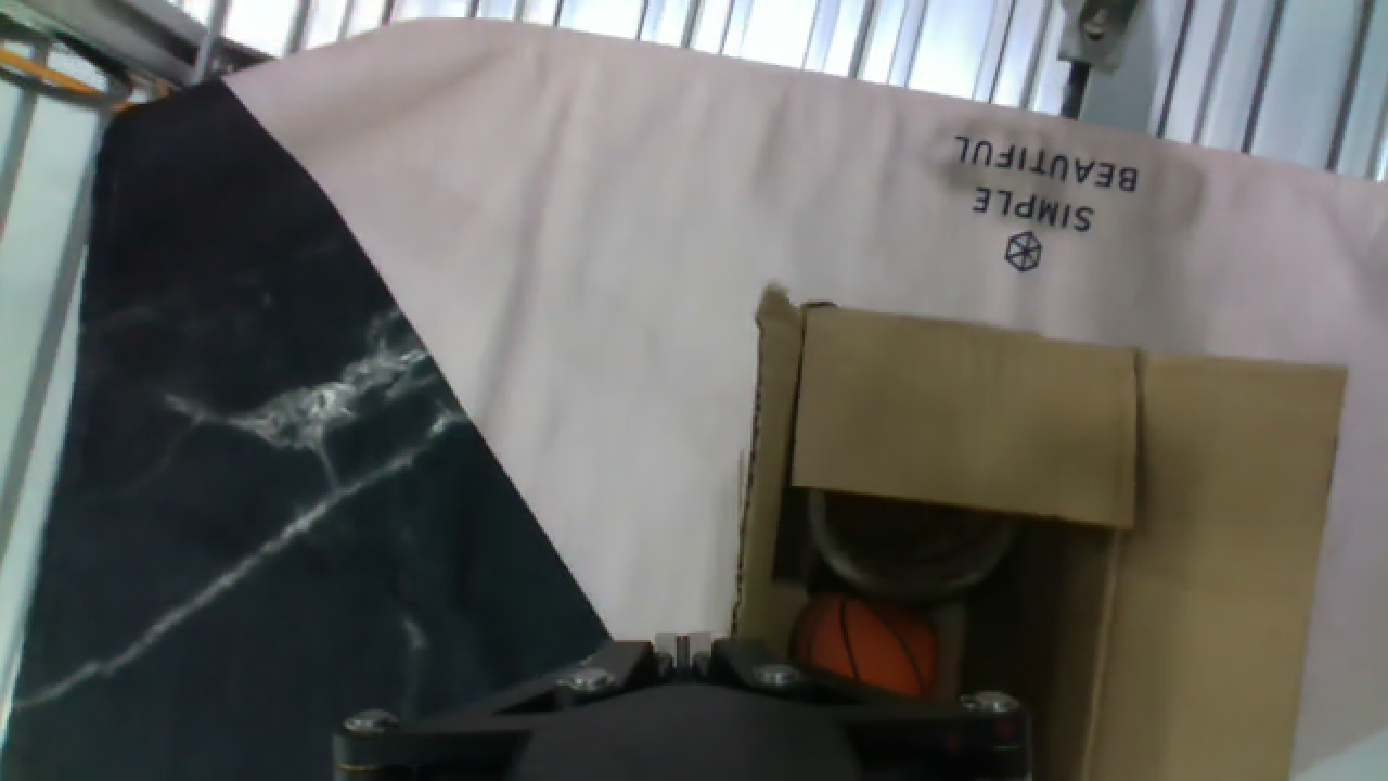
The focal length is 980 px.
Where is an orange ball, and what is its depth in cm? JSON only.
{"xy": [859, 638], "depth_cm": 38.8}
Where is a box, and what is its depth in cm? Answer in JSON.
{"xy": [1154, 456], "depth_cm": 29.9}
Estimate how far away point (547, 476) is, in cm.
45.0
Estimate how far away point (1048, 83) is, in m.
0.454
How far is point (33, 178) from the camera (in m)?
0.463
